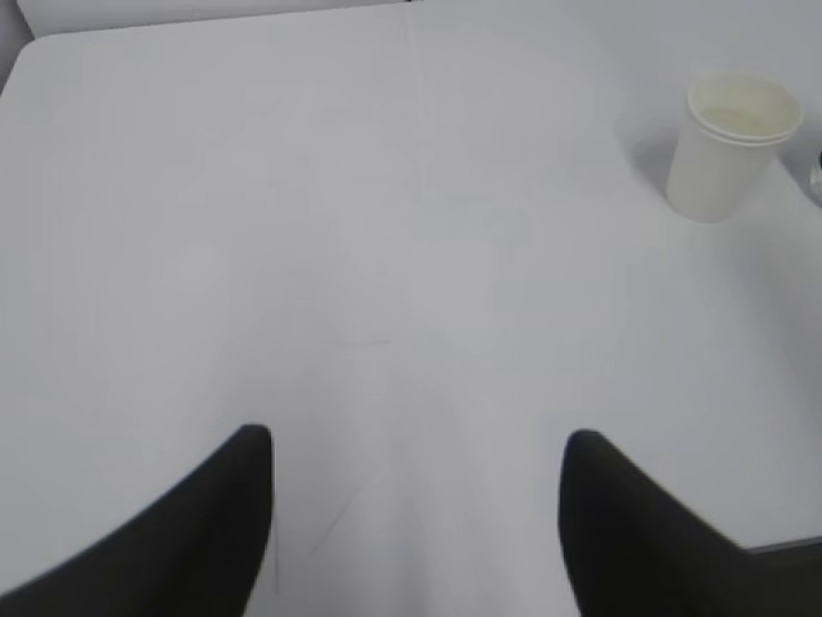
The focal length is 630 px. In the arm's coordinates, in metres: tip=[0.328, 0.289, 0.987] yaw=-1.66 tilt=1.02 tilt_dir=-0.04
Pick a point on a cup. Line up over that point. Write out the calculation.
Cup: at (740, 116)
Going straight down, the gripper lands: below the picture
Error right in the picture ~ 0.211 m
Error up in the picture ~ 0.316 m
Picture right, in the arm's axes = (cos(yaw), sin(yaw)) = (cos(-1.66), sin(-1.66)) = (-0.089, -0.996)
Picture up, in the arm's axes = (-sin(yaw), cos(yaw)) = (0.996, -0.089)
Move = error right * picture right + error up * picture up = 0.211 * (-0.089, -0.996) + 0.316 * (0.996, -0.089) = (0.296, -0.238) m
New position = tip + move = (0.328, 0.289) + (0.296, -0.238) = (0.624, 0.051) m
Distance to move = sqrt(0.296**2 + (-0.238)**2) = 0.380 m
Lined up already (within 0.02 m)? 0.380 >= 0.02, so no
